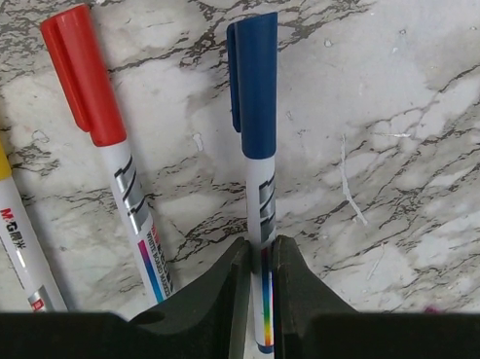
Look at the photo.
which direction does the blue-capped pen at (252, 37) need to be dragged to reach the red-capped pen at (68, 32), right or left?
left

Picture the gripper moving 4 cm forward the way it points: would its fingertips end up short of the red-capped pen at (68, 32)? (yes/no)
No.

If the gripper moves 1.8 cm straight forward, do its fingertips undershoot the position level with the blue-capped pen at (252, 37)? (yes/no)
No.

